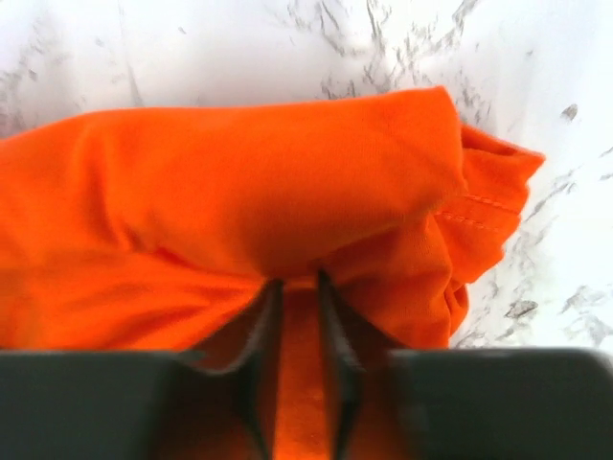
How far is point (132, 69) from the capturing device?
15.3cm

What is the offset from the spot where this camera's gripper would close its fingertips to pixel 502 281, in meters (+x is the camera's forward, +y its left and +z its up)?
(0.010, -0.087, -0.001)

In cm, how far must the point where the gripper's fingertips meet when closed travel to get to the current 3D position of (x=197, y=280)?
4.1

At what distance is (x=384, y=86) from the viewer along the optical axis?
146 millimetres

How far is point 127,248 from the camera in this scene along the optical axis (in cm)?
14.4

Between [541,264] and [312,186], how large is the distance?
0.344ft

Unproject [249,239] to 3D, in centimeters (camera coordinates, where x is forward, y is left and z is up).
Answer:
(13.5, 2.0, -0.3)

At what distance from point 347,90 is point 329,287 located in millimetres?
78

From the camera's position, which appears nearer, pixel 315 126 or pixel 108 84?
pixel 315 126

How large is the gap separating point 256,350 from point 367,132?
0.275 ft

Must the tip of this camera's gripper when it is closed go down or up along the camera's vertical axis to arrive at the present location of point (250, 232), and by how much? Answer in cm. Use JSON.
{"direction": "up", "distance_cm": 2.0}

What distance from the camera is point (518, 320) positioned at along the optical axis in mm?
163

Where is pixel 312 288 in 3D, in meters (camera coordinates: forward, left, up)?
(0.147, -0.003, -0.023)

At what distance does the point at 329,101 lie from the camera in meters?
0.135

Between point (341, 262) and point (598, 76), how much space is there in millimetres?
118

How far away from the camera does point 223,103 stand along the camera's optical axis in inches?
6.03

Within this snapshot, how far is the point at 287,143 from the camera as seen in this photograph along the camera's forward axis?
13.0 cm

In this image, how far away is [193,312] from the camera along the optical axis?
15.4 centimetres

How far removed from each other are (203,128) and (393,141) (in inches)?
2.65

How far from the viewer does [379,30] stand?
142 millimetres

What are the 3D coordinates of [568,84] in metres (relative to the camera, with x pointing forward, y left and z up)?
(0.140, -0.100, 0.055)

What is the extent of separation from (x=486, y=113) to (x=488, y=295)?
0.076 metres

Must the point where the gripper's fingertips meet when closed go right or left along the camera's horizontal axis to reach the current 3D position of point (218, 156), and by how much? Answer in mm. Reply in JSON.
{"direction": "left", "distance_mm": 28}
